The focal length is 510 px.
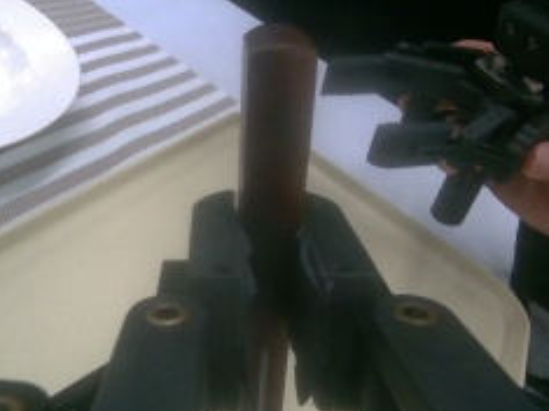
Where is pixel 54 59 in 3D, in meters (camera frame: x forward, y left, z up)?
(0.321, 0.146, 0.097)

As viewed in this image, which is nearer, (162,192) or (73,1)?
(162,192)

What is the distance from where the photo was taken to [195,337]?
0.064m

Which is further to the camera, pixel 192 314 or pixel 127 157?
pixel 127 157

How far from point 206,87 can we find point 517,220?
1.073 feet

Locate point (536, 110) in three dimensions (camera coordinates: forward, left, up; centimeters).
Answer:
(28.9, -13.8, 5.1)

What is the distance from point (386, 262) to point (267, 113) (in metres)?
0.304

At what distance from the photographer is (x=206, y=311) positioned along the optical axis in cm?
7.2

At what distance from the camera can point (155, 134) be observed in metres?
0.364

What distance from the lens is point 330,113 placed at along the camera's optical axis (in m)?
0.515

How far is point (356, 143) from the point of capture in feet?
1.611

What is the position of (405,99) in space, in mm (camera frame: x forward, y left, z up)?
(333, -81, 67)

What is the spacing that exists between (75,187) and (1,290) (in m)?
0.086

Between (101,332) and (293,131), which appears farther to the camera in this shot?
(101,332)

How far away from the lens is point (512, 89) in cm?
29.2

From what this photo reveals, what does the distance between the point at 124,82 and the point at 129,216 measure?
15.1 cm

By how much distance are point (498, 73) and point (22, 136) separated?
26.5 cm

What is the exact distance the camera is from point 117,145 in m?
0.335

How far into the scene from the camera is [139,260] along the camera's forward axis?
273 mm

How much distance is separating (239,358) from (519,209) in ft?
1.113

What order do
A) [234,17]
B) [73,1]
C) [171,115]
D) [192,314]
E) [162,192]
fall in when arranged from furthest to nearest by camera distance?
[234,17] → [73,1] → [171,115] → [162,192] → [192,314]

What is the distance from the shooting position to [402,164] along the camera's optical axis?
0.284 m

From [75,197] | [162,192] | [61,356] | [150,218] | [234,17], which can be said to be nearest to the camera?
[61,356]
